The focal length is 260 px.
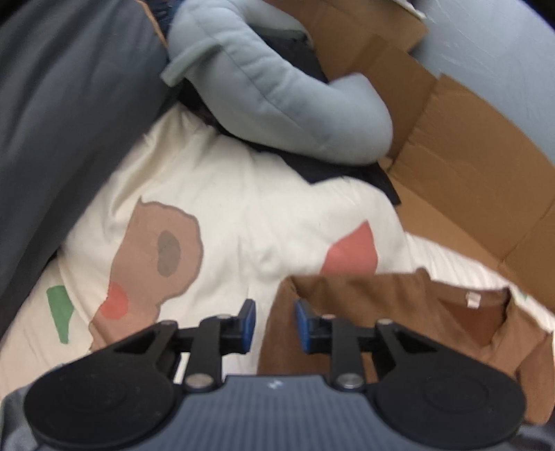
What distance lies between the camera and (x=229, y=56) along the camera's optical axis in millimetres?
156

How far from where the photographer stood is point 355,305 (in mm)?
196

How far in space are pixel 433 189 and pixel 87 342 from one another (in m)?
0.511

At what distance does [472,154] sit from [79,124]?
1.572 ft

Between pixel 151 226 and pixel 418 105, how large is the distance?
38.6 cm

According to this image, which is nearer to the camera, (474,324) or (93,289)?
(93,289)

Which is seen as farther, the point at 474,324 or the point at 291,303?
the point at 474,324

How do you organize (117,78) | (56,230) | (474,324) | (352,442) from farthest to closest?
(474,324), (56,230), (117,78), (352,442)

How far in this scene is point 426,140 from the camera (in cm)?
32.6

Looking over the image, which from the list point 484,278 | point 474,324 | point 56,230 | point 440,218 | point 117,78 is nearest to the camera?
point 117,78

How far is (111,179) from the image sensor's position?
0.182 metres

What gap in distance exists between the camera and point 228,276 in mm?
186

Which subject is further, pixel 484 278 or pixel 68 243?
pixel 484 278

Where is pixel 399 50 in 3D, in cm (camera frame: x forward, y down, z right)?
(24.3, -26.7, 17.6)

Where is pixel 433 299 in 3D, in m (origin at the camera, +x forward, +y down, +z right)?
(0.230, 0.061, 0.173)

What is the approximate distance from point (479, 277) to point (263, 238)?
1.045 feet

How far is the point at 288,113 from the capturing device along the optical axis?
0.183 metres

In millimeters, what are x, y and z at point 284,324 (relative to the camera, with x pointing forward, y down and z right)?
(169, 56, 8)

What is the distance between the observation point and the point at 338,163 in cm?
23.7

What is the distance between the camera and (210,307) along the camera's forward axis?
18.3 centimetres

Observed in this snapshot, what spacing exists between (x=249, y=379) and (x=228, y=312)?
130 mm

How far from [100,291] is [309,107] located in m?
0.239

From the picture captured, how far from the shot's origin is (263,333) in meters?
0.183
